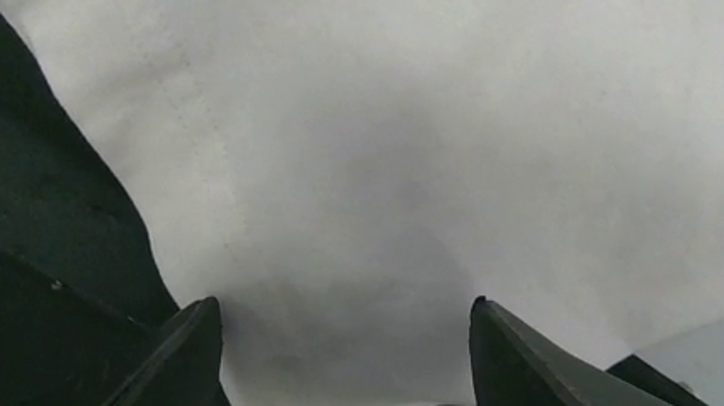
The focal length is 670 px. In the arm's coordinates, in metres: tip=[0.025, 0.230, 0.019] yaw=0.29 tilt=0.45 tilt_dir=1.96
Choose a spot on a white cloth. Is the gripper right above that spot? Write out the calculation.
White cloth: pixel (395, 70)
Spot straight below the gripper: (346, 295)
Error right in the picture ≈ 0.010 m
Error up in the picture ≈ 0.053 m
Picture right, in the arm's axes = (cos(yaw), sin(yaw)) = (cos(0.29), sin(0.29)) = (0.958, 0.286)
Picture up, in the arm's axes = (-sin(yaw), cos(yaw)) = (-0.286, 0.958)
Move = error right × picture right + error up × picture up = 0.010 × (0.958, 0.286) + 0.053 × (-0.286, 0.958) = (-0.006, 0.054) m
New position = tip + move = (0.025, 0.230) + (-0.006, 0.054) = (0.019, 0.284) m
Length of the move = √((-0.006)² + 0.054²) = 0.054 m
Lined up (within 0.02 m)? 0.054 ≥ 0.02, so no
